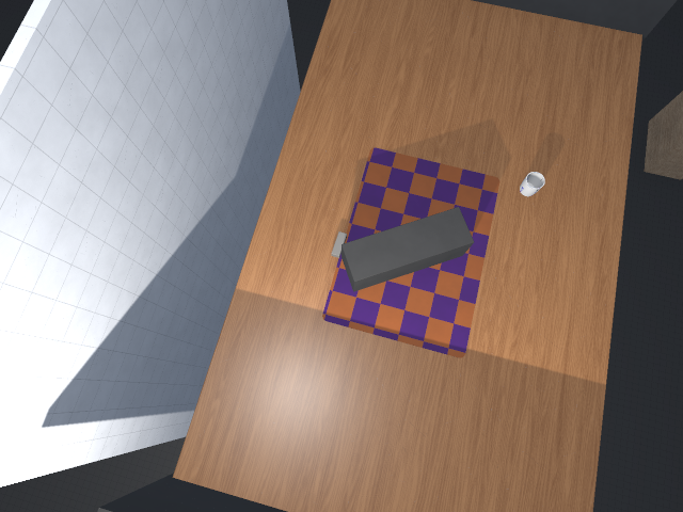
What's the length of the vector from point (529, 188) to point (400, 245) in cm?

33.8cm

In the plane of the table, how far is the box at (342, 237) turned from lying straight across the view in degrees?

72 deg

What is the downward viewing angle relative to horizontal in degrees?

74 deg

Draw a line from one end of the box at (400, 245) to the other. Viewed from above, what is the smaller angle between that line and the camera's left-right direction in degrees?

19 deg

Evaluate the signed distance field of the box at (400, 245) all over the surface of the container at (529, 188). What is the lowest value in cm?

18.3cm

